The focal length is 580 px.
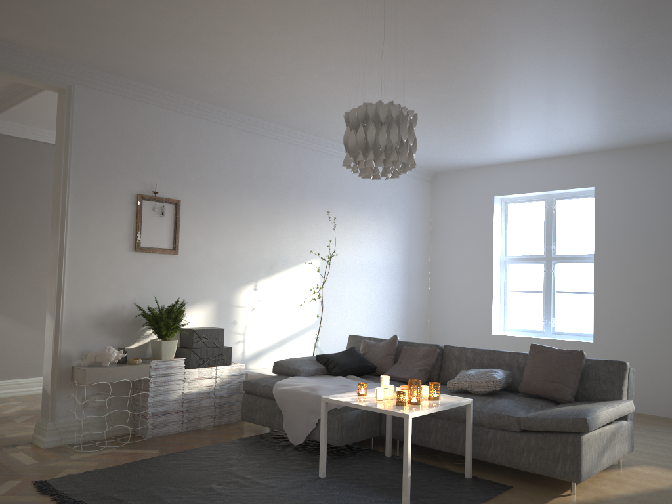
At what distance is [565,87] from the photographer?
14.7ft

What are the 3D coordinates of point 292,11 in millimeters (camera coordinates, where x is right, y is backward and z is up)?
(-253, -3372, 1447)

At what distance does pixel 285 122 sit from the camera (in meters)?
5.63

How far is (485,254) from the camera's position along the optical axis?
7.28 meters

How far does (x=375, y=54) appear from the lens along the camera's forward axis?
3944mm

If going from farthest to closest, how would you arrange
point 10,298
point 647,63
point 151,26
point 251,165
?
1. point 10,298
2. point 251,165
3. point 647,63
4. point 151,26

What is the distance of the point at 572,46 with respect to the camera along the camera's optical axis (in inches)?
147

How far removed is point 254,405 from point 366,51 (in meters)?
2.80

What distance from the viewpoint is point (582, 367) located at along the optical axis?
413cm

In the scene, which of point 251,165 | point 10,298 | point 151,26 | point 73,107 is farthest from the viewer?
point 10,298

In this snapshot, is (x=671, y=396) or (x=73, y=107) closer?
(x=73, y=107)

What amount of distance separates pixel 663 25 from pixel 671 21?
0.05 meters

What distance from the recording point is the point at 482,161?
7070mm

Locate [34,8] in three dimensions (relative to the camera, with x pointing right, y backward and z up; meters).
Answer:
(-1.77, -3.42, 1.49)

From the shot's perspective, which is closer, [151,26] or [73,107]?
[151,26]

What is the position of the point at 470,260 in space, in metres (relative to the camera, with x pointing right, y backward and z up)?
(1.71, -7.42, 0.01)

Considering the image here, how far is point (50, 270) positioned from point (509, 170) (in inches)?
206

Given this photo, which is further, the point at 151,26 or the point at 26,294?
the point at 26,294

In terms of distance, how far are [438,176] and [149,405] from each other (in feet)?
16.1

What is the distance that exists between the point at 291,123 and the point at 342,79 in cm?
130

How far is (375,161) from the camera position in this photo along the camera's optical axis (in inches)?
105

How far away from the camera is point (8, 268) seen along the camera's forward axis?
596 centimetres

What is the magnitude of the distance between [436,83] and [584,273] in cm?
341
